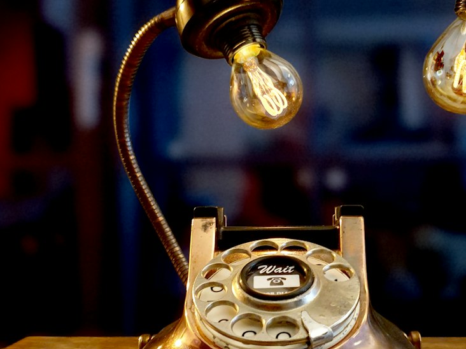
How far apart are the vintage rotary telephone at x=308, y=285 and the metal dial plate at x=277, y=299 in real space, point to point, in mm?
18 millimetres
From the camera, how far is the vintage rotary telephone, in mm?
401 millimetres
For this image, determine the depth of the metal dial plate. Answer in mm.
391 millimetres
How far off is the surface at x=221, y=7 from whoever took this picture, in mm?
396 millimetres
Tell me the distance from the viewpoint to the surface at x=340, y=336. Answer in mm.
382 millimetres
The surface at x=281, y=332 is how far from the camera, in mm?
380 millimetres
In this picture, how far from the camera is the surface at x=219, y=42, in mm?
412 millimetres
